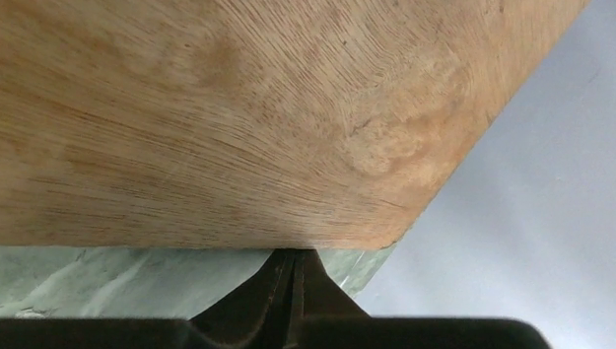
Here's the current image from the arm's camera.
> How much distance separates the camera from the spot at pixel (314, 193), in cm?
The spot at pixel (314, 193) sits about 11.6 centimetres away.
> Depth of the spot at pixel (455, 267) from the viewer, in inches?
Maybe 9.6 inches.
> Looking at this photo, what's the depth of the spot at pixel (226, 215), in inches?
The camera is 3.7 inches from the spot at pixel (226, 215).
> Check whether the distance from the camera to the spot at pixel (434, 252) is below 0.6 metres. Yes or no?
yes
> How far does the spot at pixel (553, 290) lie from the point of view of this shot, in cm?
The depth is 21.5 centimetres.
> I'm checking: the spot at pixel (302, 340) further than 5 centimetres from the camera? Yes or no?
no
